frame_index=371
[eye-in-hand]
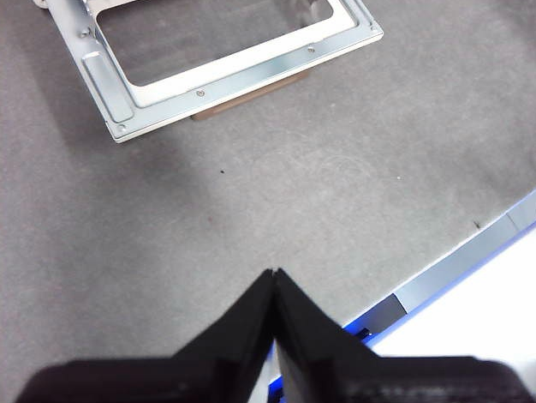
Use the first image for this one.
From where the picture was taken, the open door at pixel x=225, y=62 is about 0.381 meters away.
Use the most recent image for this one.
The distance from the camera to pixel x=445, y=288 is 0.388 meters.
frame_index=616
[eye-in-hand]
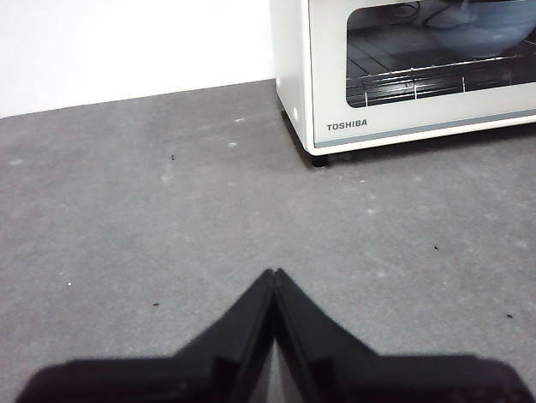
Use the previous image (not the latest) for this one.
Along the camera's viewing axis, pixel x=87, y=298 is 0.330 meters out.
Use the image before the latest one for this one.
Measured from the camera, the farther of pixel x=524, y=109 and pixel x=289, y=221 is pixel x=524, y=109.
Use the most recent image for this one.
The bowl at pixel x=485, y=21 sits 0.360 meters from the camera.
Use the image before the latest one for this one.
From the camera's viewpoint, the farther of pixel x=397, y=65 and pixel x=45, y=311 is pixel x=397, y=65.
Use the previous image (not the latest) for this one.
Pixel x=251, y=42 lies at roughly 0.431 meters from the camera.
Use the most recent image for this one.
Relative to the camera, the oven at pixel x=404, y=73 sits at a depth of 0.373 meters.
